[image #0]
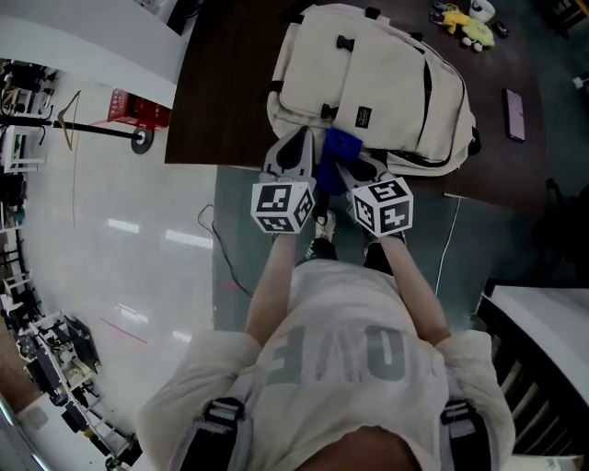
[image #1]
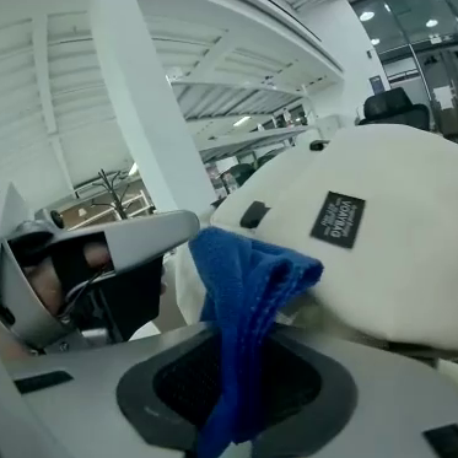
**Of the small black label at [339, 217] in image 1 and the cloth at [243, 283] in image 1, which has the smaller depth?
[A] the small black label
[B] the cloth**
B

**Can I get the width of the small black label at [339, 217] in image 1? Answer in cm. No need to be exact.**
3 cm

